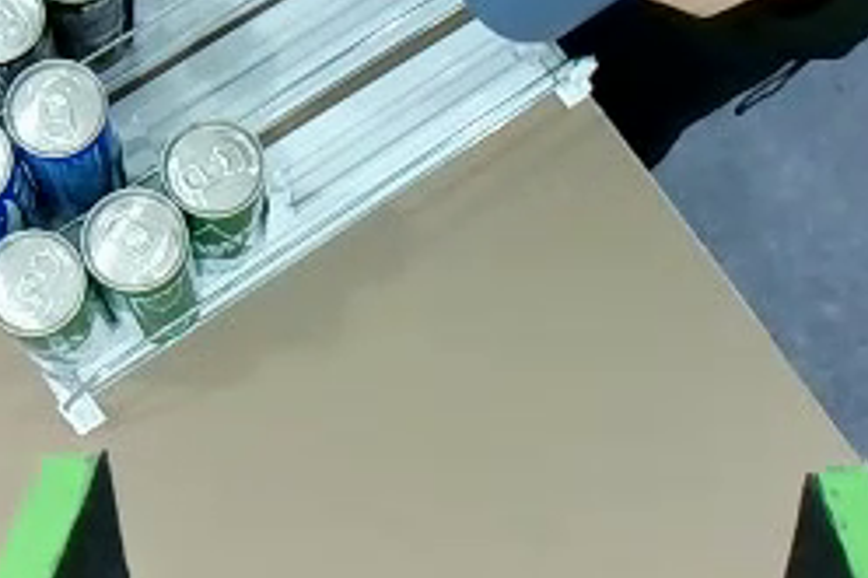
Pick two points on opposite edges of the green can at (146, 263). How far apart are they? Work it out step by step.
Physical span ≈ 4.6 cm
Edge pixels: (93, 270), (187, 259)
Apparent span = sqrt((187 - 93)^2 + (270 - 259)^2) = 95 px
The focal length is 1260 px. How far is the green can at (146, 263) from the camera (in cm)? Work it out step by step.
Depth = focal length * physical span / apparent span = 1260 * 4.6 / 95 = 61.0 cm
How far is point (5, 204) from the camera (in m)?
0.607
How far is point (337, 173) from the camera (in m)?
0.761
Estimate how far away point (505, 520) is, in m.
0.714
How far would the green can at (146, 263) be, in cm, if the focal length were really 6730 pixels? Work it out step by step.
Depth = focal length * physical span / apparent span = 6730 * 4.6 / 95 = 325.9 cm
